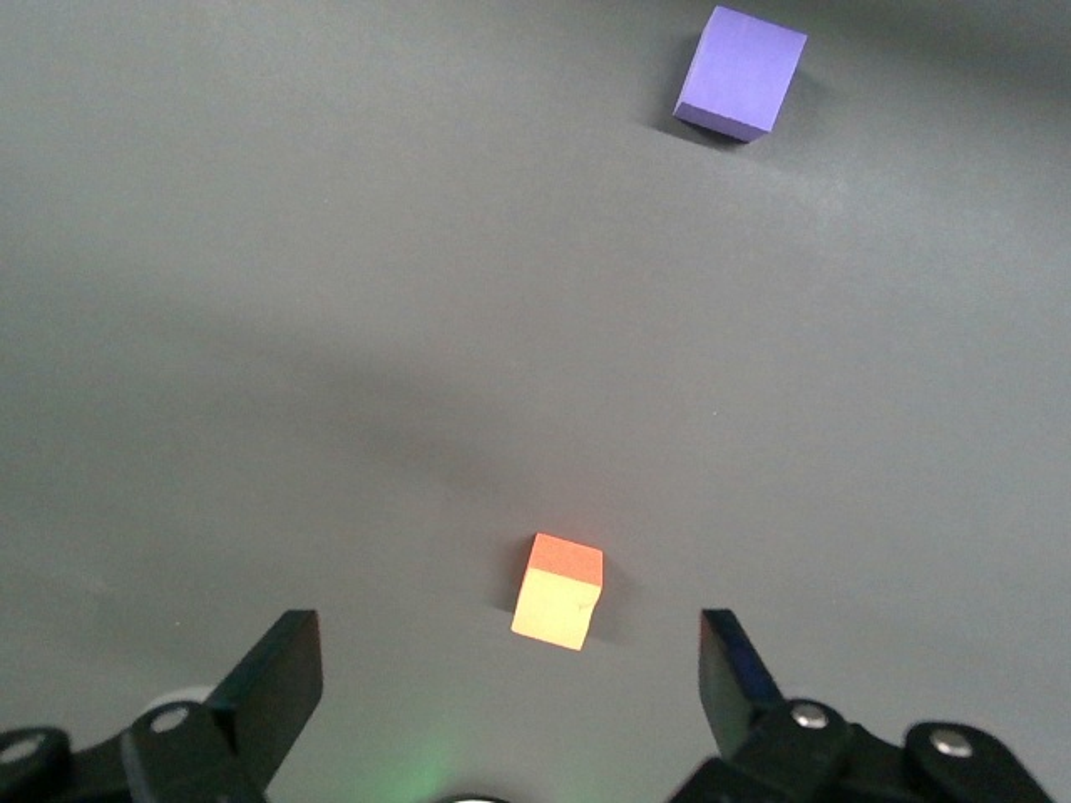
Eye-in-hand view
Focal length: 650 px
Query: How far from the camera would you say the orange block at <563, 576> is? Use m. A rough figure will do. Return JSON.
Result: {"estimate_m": 0.52}
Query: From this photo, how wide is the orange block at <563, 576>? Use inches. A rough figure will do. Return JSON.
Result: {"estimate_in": 2}
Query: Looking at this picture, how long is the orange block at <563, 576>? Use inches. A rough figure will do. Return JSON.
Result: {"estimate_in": 3}
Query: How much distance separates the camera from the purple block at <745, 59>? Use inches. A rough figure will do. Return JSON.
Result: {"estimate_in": 16}
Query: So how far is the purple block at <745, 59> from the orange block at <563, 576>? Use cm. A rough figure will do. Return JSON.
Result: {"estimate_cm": 39}
